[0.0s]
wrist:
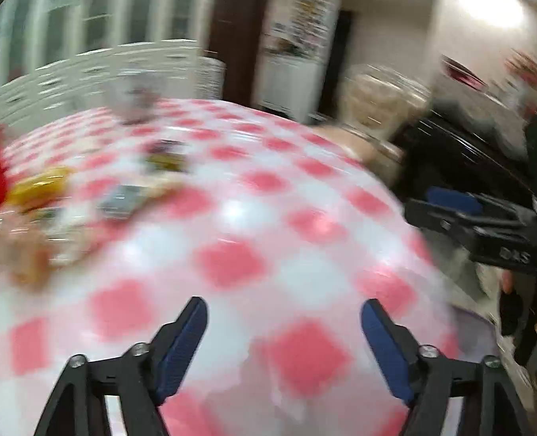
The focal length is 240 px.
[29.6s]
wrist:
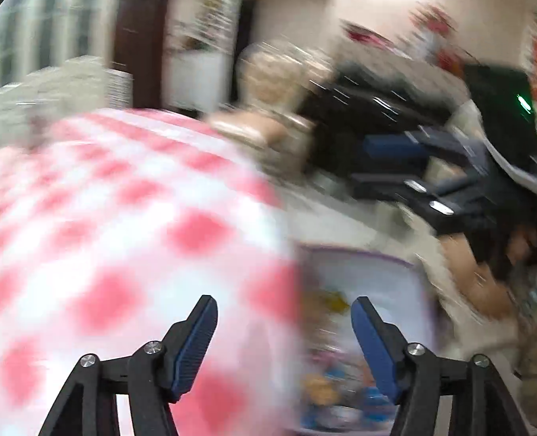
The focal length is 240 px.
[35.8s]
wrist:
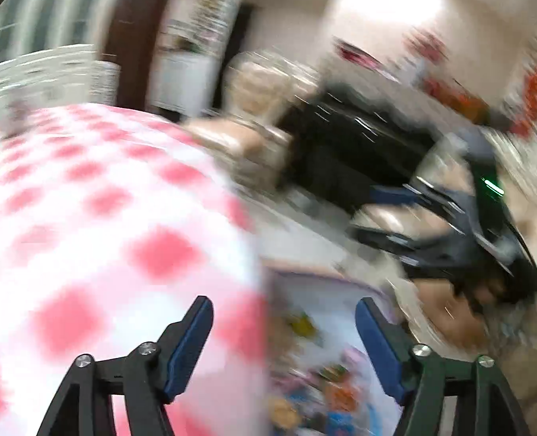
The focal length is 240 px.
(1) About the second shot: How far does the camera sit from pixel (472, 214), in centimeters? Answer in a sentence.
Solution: I'd say 12.8 centimeters.
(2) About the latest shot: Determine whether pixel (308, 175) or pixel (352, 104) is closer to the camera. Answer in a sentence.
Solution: Pixel (352, 104) is closer.
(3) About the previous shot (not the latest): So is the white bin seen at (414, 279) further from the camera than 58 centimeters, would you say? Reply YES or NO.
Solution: NO
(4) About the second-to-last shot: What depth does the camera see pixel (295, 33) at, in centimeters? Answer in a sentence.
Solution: That's 292.8 centimeters.
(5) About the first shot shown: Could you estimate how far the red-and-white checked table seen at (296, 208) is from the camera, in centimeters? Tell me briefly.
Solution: 31.4 centimeters or so.
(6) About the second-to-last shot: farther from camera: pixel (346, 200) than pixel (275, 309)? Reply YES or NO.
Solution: YES
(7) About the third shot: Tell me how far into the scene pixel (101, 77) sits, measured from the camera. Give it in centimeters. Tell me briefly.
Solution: Looks like 171.2 centimeters.
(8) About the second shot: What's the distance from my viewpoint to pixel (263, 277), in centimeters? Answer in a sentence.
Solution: I'd say 19.9 centimeters.
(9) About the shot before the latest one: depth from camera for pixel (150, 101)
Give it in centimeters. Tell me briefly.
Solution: Close to 302.9 centimeters.
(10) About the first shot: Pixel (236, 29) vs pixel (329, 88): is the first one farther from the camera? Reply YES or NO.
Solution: NO
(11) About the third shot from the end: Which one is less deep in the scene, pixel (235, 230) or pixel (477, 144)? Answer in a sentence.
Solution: That's pixel (235, 230).
